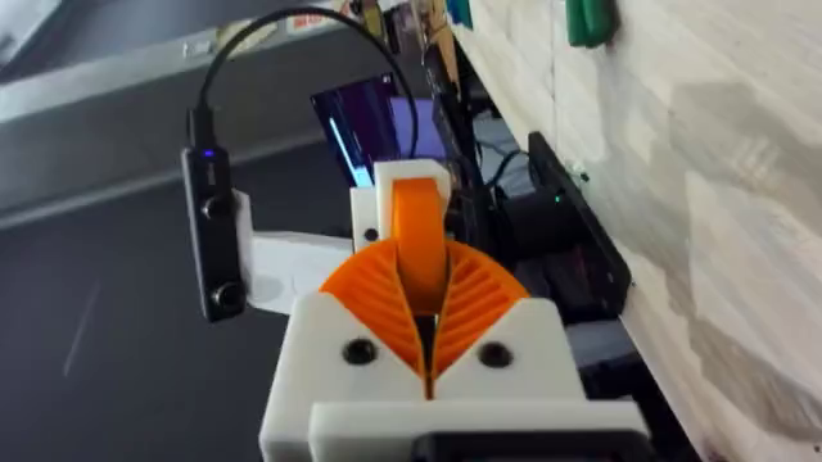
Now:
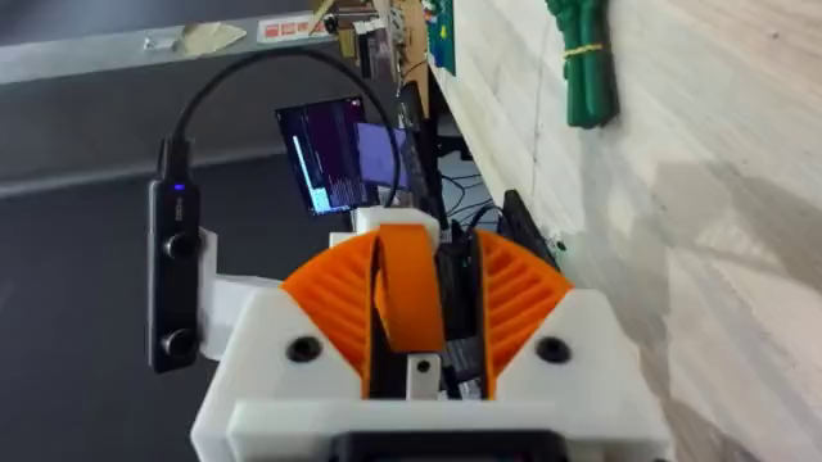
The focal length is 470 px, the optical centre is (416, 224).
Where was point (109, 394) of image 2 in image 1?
[190, 379]
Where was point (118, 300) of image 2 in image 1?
[188, 294]
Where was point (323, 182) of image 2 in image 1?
[363, 162]
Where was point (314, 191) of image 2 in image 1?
[356, 172]
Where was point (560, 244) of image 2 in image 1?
[584, 175]
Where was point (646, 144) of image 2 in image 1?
[650, 51]
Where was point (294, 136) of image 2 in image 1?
[331, 119]
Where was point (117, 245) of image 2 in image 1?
[181, 243]
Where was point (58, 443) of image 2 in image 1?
[152, 425]
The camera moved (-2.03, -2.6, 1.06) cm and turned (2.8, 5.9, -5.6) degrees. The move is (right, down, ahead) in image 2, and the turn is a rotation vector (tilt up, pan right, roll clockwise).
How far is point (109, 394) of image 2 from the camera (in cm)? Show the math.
In image 1: (190, 379)
Lens distortion: small
With the camera's turn undone = (190, 379) rotated by (-2.8, -5.9, 5.6) degrees = (106, 388)
Disparity in y = 388 − 394 = -6 px, too small to triangulate
Estimated depth ≈ 226.4 cm
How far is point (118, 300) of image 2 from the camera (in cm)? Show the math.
In image 1: (188, 294)
Lens distortion: small
With the camera's turn undone = (188, 294) rotated by (-2.8, -5.9, 5.6) degrees = (115, 296)
Disparity in y = 296 − 300 = -4 px, too small to triangulate
Estimated depth ≈ 272.1 cm
